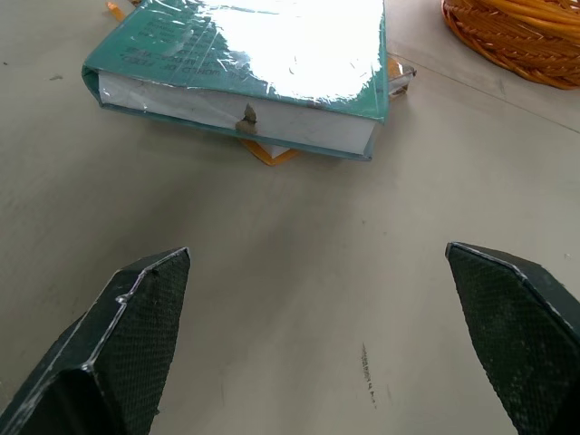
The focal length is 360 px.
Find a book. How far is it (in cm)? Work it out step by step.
Location: (281, 72)
Endpoints: (84, 79), (387, 79)
Apparent size = 387 - 84 = 303 px
True size ~ 17.3 cm
Distance from the camera = focal length * true size / apparent size = 360 * 17.3 / 303 = 20.6 cm
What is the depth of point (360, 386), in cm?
15.8
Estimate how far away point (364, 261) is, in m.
0.196
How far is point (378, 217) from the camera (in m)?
0.216
